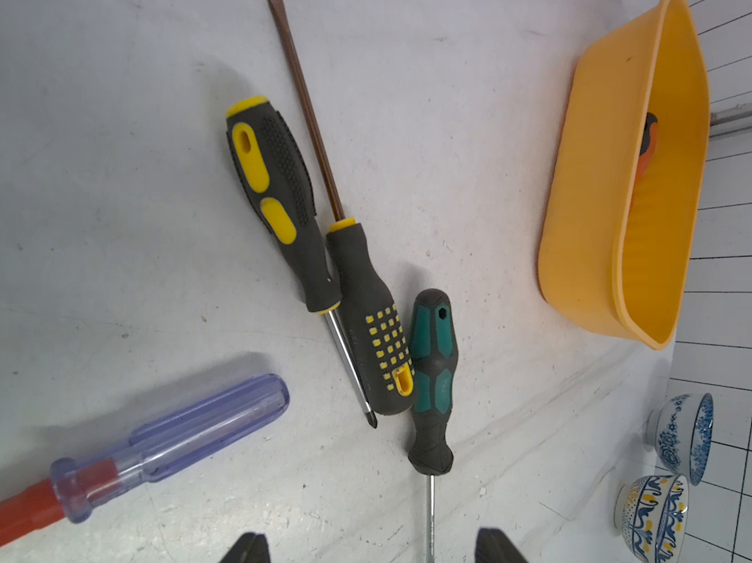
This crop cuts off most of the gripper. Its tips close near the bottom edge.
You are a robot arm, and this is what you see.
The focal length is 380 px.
Measured from the fingertips, the red collar @ (16, 519) is 10.4cm away.
